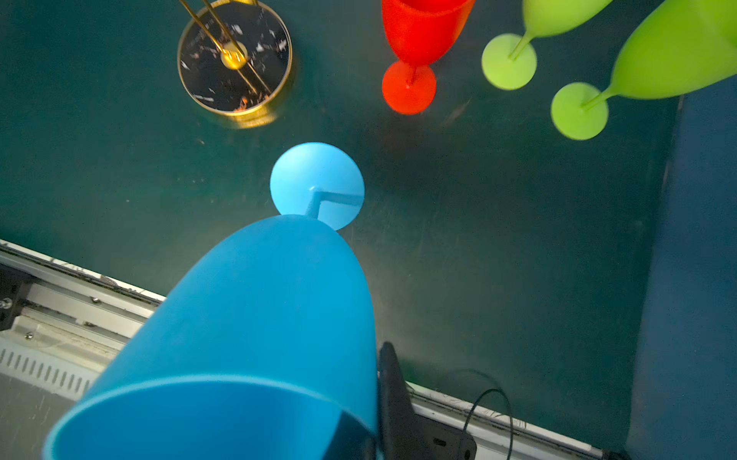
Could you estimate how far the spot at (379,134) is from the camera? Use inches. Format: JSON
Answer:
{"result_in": 14.0}
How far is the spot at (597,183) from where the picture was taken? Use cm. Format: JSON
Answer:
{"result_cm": 34.5}
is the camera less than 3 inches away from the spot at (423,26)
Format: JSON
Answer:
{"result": false}
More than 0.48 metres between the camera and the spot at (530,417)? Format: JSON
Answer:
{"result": false}
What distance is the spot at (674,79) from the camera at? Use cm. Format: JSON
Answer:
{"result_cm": 22.6}
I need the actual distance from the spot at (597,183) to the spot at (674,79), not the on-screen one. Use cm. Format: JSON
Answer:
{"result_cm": 14.4}
